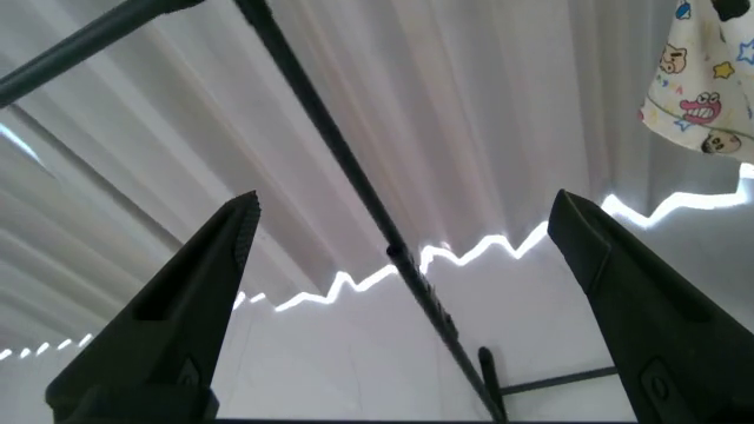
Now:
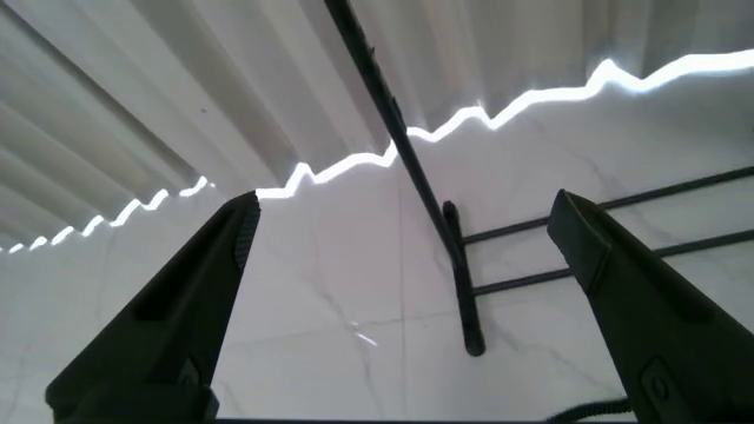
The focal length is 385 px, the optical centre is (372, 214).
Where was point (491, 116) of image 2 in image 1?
[515, 247]
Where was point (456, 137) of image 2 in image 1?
[482, 263]
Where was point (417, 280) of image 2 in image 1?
[451, 409]
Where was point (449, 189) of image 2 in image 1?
[476, 313]
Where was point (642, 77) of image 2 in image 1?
[647, 215]
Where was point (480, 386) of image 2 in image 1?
out of view
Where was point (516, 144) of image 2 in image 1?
[536, 272]
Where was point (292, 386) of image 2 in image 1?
out of view
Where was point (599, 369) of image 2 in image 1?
out of view
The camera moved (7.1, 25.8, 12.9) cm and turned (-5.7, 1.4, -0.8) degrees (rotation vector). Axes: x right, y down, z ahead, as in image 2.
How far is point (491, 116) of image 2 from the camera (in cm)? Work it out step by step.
Same point in image 1: (515, 247)
Lens distortion: small
With the camera's turn undone = (515, 247) rotated by (5.7, -1.4, 0.8) degrees = (504, 210)
Parallax in y = 210 - 116 = 94 px
Pixels from centre = 210 - 214 = -4 px
Depth = (focal length * move down - pixels from centre * move ahead) / parallax = (385 * 25.8 - (-4) * 12.9) / 94 = (9933 - (-51.6)) / 94 = 9984.6 / 94 = 106.2 cm
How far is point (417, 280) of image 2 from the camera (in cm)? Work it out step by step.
Same point in image 1: (451, 409)
Lens distortion: small
With the camera's turn undone = (451, 409) rotated by (5.7, -1.4, 0.8) degrees = (436, 363)
Parallax in y = 363 - 280 = 83 px
Pixels from centre = 363 - 214 = 149 px
Depth = (focal length * move down - pixels from centre * move ahead) / parallax = (385 * 25.8 - 149 * 12.9) / 83 = (9933 - 1922.1) / 83 = 8010.9 / 83 = 96.5 cm
